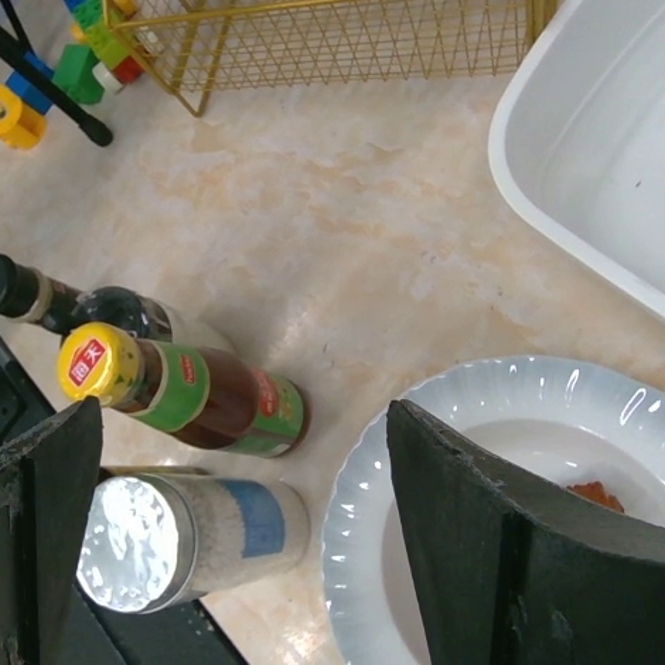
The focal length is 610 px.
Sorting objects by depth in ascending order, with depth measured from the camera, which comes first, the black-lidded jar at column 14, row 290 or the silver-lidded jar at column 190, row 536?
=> The silver-lidded jar.
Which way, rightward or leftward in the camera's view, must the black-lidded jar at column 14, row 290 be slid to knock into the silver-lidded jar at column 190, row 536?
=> Rightward.
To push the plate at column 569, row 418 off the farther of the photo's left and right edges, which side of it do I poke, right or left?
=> Right.
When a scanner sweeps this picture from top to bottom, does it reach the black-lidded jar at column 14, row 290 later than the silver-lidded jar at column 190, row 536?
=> No.
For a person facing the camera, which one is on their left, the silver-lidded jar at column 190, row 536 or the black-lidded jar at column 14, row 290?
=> The silver-lidded jar.
